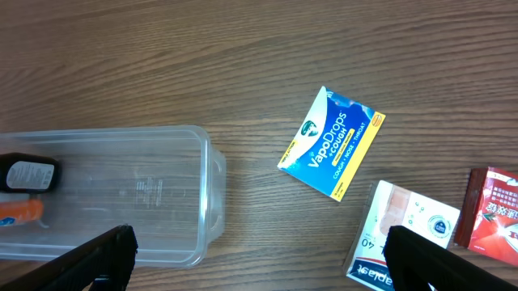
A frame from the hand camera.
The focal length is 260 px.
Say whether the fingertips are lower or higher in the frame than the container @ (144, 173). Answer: lower
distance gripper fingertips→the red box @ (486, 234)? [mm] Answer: about 286 mm
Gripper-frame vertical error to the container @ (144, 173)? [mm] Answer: 118 mm down
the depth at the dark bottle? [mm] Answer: about 346 mm
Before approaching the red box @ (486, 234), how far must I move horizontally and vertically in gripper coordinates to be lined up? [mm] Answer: 227 mm right and 117 mm down
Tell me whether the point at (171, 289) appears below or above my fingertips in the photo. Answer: below
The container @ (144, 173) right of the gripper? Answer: no
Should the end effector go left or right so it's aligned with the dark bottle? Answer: left
